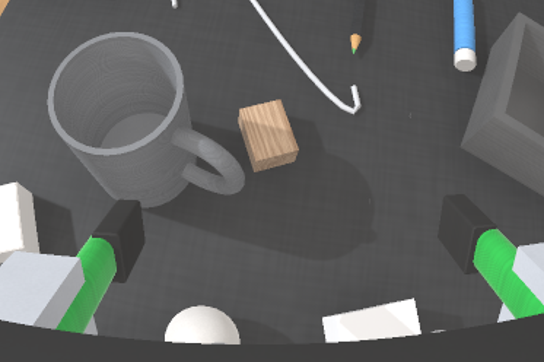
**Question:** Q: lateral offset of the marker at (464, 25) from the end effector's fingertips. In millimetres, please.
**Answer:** Right by 151 millimetres

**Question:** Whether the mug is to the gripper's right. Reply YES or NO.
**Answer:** NO

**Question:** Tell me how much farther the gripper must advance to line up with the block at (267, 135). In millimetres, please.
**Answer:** ~124 millimetres

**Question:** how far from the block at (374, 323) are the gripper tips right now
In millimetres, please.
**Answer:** ~103 millimetres

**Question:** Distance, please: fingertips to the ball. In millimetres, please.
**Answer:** ~94 millimetres

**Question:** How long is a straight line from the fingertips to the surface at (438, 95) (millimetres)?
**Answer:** ~212 millimetres

